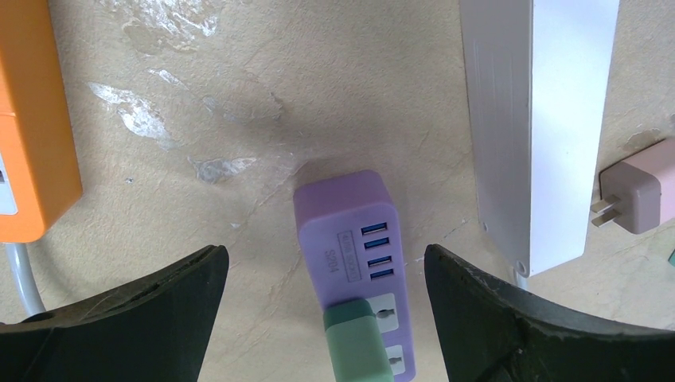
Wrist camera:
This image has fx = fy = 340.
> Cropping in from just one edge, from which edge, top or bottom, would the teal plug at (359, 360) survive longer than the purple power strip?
Top.
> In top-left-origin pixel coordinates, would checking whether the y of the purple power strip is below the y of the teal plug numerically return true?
Yes.
